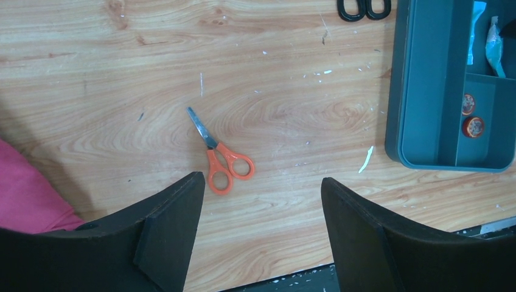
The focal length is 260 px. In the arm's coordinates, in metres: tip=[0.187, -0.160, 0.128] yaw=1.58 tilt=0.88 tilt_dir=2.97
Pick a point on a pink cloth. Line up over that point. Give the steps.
Pink cloth: pixel (36, 212)
Where the gripper would land: (238, 165)
Gap right in the image ≈ -0.154 m
Gap up in the image ≈ -0.032 m
Image right, in the arm's axes = (cos(yaw), sin(yaw)) = (cos(1.58), sin(1.58)) = (-0.009, 1.000)
Image up, in the arm's axes = (-sin(yaw), cos(yaw)) = (-1.000, -0.009)
Move = gap right * image right + gap up * image up = -0.154 * (-0.009, 1.000) + (-0.032) * (-1.000, -0.009) = (0.033, -0.154) m
Target = tip + move = (0.187, -0.160) + (0.033, -0.154) = (0.220, -0.314) m
Distance to move = sqrt(0.033^2 + (-0.154)^2) = 0.157 m
Already lined up (within 0.02 m)? 0.157 >= 0.02, so no
